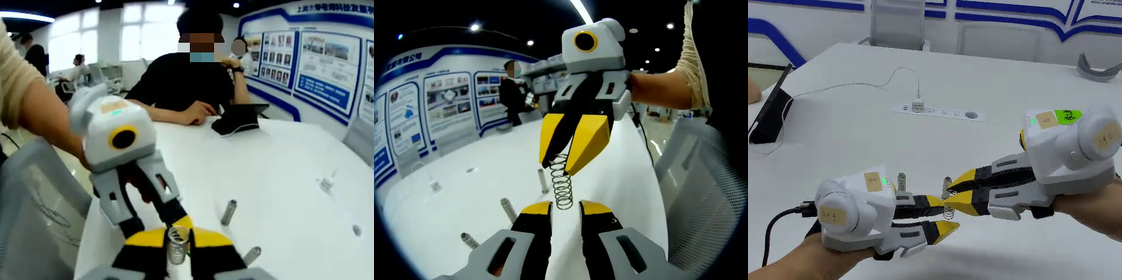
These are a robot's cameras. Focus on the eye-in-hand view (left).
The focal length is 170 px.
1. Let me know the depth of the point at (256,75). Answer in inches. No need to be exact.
134 inches
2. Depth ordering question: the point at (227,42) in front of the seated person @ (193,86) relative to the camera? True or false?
false
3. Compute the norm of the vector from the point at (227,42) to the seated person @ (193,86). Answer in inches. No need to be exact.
170 inches
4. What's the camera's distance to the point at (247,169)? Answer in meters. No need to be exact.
0.42 meters
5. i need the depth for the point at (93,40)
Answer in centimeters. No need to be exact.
351 centimeters
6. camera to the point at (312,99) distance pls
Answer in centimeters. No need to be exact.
195 centimeters
